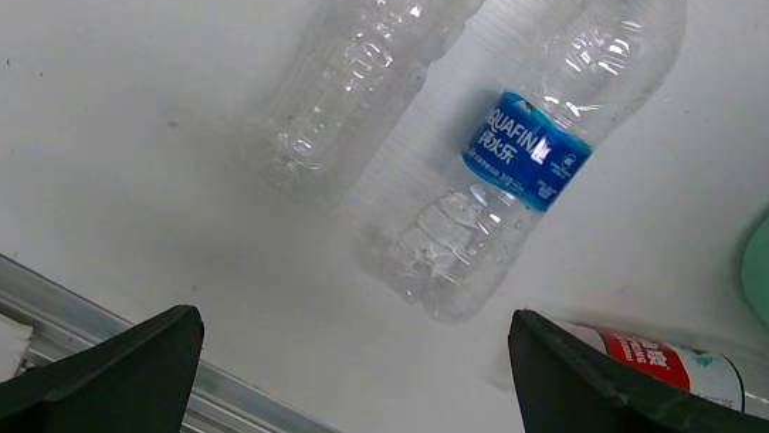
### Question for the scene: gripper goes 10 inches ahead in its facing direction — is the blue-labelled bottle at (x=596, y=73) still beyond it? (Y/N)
N

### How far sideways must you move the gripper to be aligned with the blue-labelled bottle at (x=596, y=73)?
right: 4.3 inches

